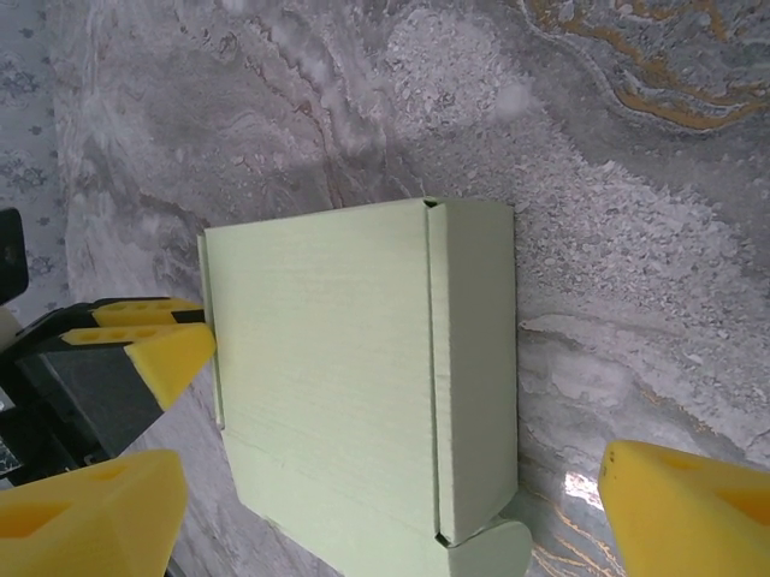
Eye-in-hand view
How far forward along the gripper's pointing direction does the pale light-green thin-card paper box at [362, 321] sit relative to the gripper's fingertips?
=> 6.5 cm
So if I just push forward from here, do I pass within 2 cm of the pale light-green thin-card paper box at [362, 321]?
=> Yes
